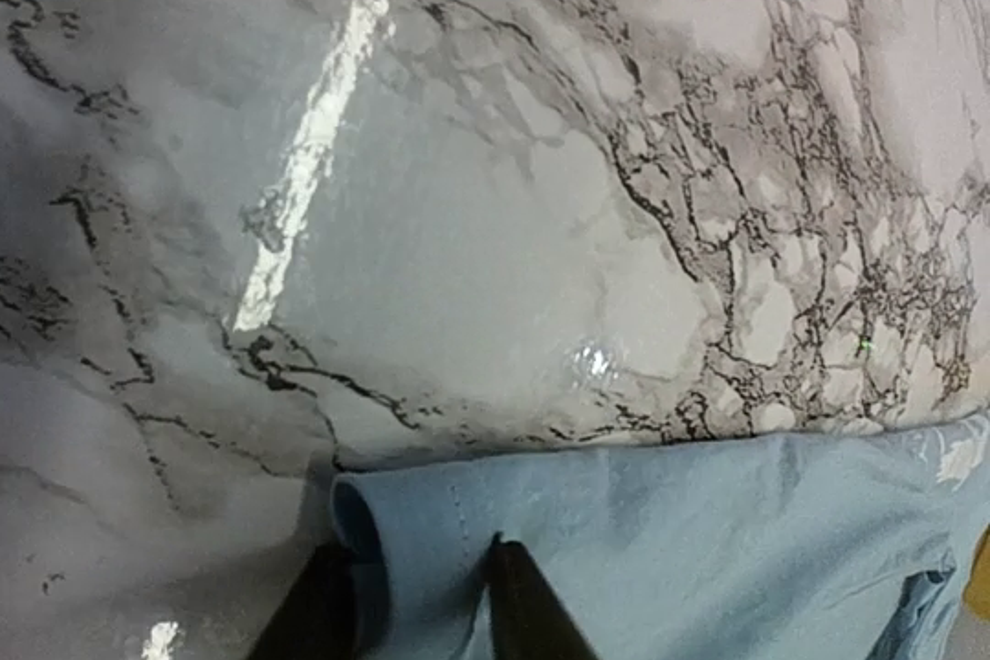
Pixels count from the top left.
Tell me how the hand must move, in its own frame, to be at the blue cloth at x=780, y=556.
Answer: Right: 4.2 in, then down: 2.2 in, then forward: 1.2 in
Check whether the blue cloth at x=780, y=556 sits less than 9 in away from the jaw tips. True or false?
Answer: True
